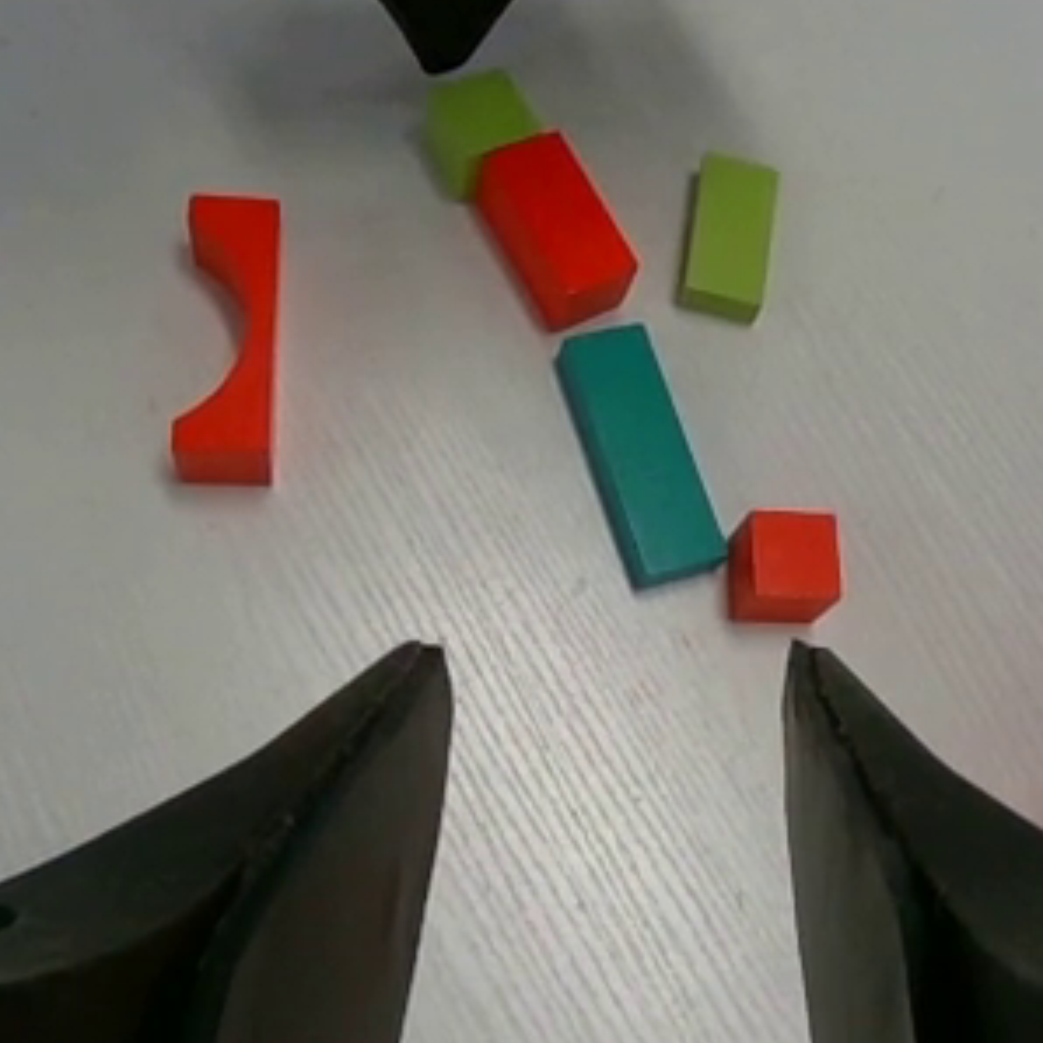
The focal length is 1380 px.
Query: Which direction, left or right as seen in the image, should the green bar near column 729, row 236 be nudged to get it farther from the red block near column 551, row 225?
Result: Right
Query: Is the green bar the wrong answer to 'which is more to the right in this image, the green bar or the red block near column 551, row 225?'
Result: No
